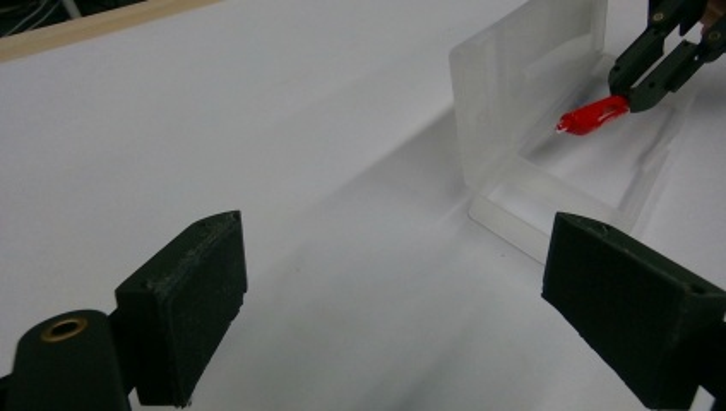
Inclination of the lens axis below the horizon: 50°
